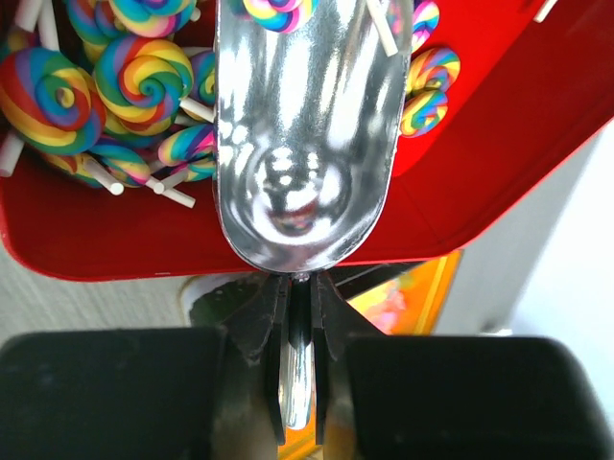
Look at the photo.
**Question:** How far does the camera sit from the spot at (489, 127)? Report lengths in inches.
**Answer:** about 7.1 in

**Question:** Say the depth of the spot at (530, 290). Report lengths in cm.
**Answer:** about 59.3 cm

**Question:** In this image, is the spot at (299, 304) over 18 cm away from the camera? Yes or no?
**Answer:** no

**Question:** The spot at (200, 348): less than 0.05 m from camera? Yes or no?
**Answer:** yes

